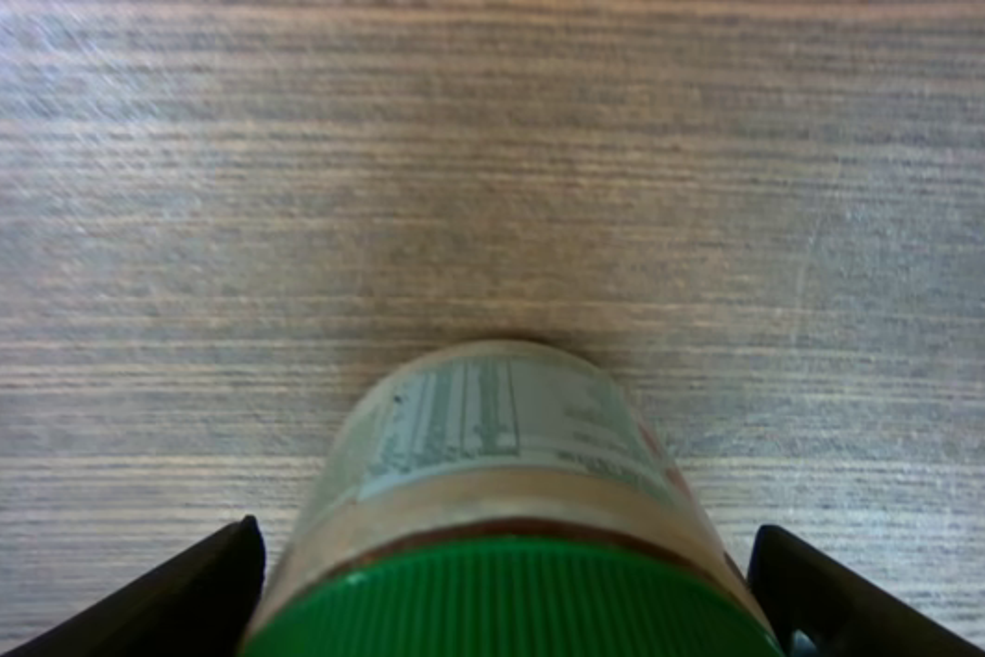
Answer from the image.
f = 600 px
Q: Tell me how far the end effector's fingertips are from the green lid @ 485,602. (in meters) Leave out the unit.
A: 0.035
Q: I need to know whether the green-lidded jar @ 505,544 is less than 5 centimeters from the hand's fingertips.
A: yes
